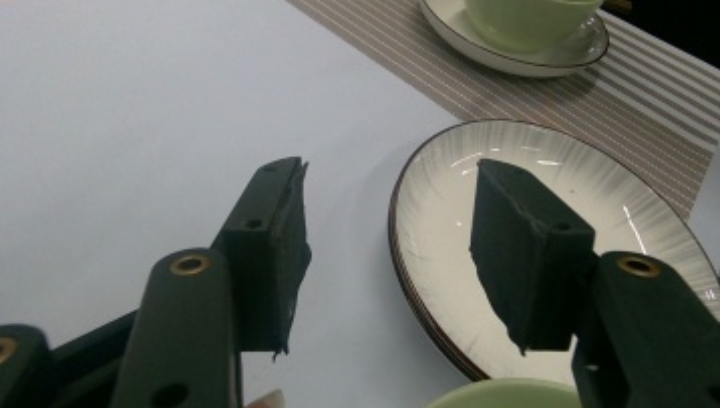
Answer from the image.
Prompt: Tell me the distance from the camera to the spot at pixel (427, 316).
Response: ~18.7 cm

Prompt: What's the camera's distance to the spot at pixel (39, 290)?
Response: ~20.1 cm

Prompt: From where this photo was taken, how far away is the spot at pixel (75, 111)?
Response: ~26.7 cm

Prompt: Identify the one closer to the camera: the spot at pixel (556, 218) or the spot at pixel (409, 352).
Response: The spot at pixel (556, 218)

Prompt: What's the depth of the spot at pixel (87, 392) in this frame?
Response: ~6.3 cm

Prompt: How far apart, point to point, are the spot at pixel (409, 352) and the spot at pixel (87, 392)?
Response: ~17.3 cm

